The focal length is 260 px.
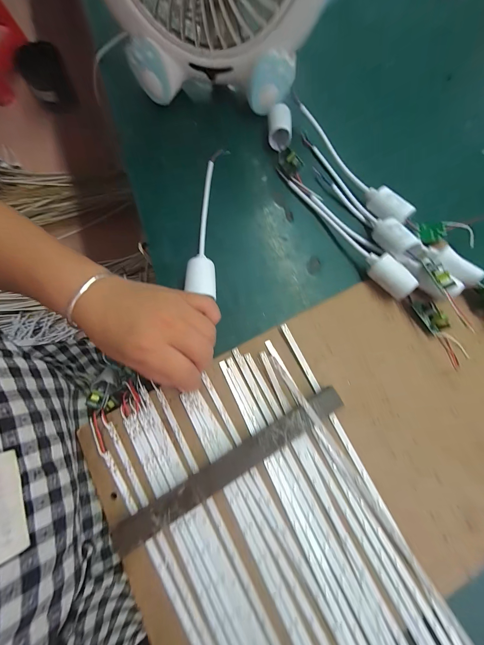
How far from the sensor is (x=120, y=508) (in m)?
0.223

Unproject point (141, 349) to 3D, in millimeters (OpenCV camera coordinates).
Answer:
(-74, 20, 191)

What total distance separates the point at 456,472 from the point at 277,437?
17.0 cm

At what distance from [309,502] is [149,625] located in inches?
6.39

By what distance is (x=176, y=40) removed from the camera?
28.6 cm

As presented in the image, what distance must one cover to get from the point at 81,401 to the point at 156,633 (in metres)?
0.199

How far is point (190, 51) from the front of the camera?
0.957ft

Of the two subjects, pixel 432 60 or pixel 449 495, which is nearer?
pixel 449 495

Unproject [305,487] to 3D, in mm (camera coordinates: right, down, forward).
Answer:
(56, 147, 231)

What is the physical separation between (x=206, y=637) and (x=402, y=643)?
0.507 feet

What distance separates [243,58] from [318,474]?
1.452ft

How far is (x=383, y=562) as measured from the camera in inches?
8.55

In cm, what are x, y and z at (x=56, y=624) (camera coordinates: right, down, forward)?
(-10.8, 17.6, 15.2)

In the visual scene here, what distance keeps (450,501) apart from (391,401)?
95mm

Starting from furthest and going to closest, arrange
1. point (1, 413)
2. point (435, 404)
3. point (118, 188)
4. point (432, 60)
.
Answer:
point (118, 188) > point (432, 60) > point (435, 404) > point (1, 413)

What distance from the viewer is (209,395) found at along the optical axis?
24.8cm

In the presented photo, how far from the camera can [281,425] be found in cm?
22.9

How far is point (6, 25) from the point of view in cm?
133.9

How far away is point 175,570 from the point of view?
213 mm

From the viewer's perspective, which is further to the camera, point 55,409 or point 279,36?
point 279,36

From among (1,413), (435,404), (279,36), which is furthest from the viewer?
(279,36)

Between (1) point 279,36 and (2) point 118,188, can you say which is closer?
(1) point 279,36

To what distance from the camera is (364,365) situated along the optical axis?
0.854ft
